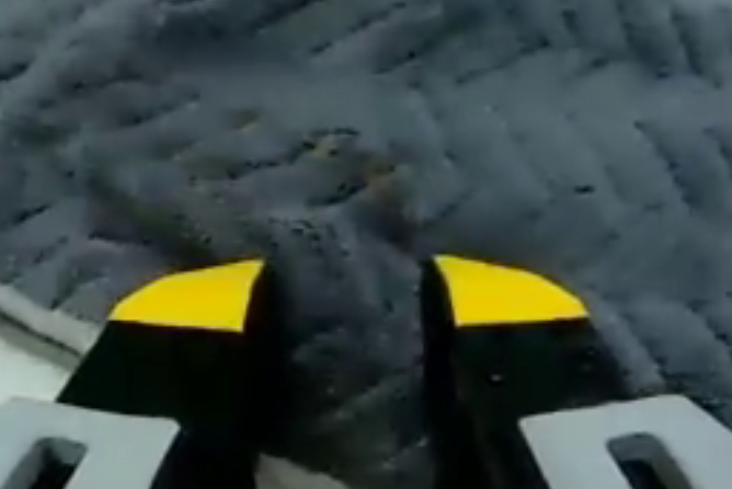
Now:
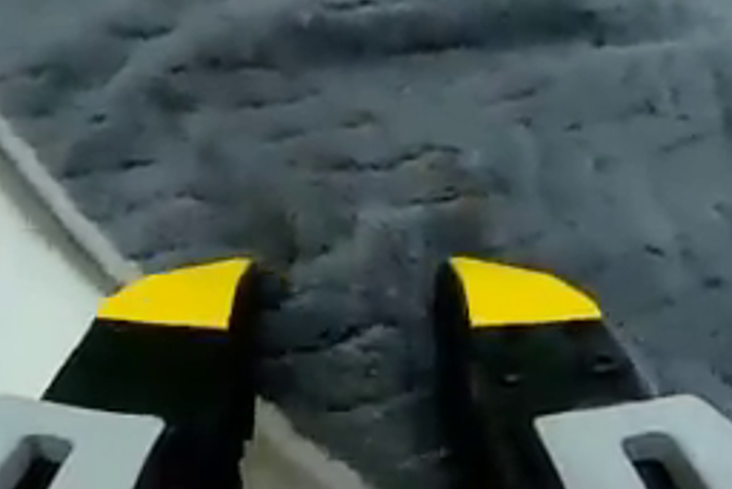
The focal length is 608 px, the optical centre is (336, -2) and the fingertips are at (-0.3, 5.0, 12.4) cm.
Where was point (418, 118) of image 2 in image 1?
[303, 102]
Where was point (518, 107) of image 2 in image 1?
[404, 71]
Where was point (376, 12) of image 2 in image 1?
out of view
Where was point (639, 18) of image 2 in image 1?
out of view
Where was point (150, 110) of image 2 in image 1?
[27, 152]
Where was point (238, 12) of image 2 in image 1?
[91, 28]
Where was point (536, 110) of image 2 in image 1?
[422, 70]
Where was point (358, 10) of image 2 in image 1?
out of view
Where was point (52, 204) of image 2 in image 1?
out of view
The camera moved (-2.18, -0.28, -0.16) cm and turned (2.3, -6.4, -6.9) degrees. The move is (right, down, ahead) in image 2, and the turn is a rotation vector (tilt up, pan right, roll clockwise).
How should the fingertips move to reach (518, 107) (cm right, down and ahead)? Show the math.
Match in image 1: (404, 71)
Lens distortion: too large to triangulate
Depth by eye: about 16.1 cm
Right of the camera: about 5.0 cm
Down from the camera: about 3.0 cm
Offset = (right, down, depth) - fingertips = (5.0, 3.0, 16.1) - (-0.3, 5.0, 12.4) = (5.3, -2.0, 3.7) cm
Between the fingers? no
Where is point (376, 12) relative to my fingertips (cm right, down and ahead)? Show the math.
Match in image 1: out of view, so can't triangulate
Depth by eye: about 18.8 cm
Right of the camera = (x - centre x) * depth / focal length = (376 - 336) * 18.8 / 608 = 1.2 cm
Down from the camera = (y - centre y) * depth / focal length = (12 - (-2)) * 18.8 / 608 = 0.4 cm
Offset = (right, down, depth) - fingertips = (1.2, 0.4, 18.8) - (-0.3, 5.0, 12.4) = (1.5, -4.6, 6.4) cm
Between the fingers? no
